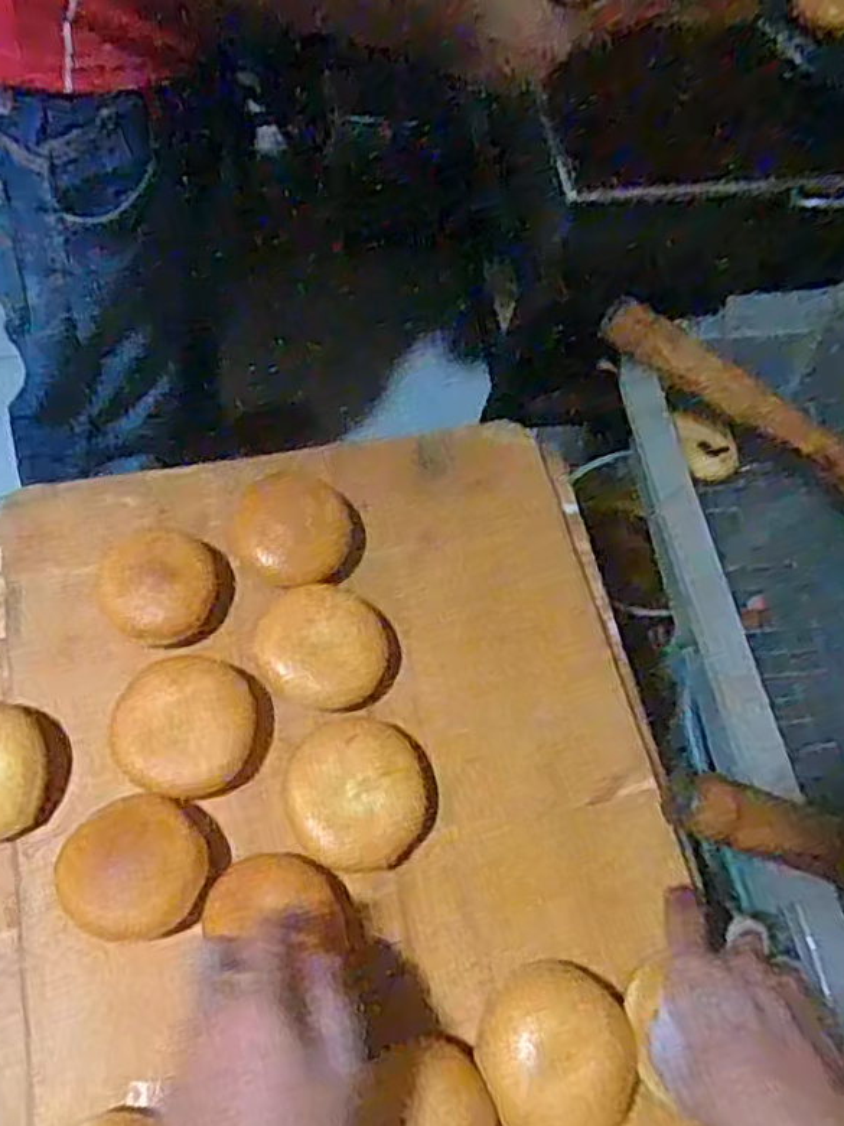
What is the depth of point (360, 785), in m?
0.567
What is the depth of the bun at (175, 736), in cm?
59.4
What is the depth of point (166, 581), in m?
0.618
